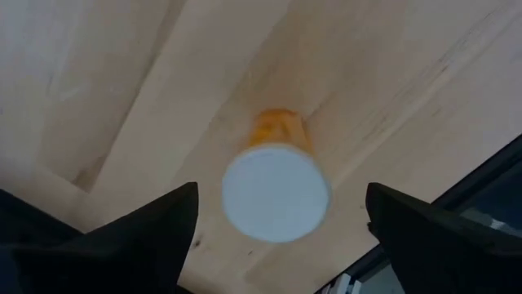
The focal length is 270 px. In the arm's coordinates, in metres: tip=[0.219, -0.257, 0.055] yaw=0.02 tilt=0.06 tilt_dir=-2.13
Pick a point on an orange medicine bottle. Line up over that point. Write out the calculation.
Orange medicine bottle: pixel (276, 192)
Spot straight below the gripper: (287, 195)
Offset right in the image ≈ -0.004 m
Offset up in the image ≈ 0.003 m
Image right, in the arm's axes = (cos(yaw), sin(yaw)) = (cos(0.02), sin(0.02)) = (1.000, 0.020)
Image up, in the arm's axes = (-sin(yaw), cos(yaw)) = (-0.020, 1.000)
Move = offset right · image right + offset up · image up = -0.004 · (1.000, 0.020) + 0.003 · (-0.020, 1.000) = (-0.004, 0.003) m
Target = tip + move = (0.219, -0.257) + (-0.004, 0.003) = (0.215, -0.254) m
Length of the move = √((-0.004)² + 0.003²) = 0.005 m
Lined up before the move (within 0.02 m)? 0.005 < 0.02, so yes
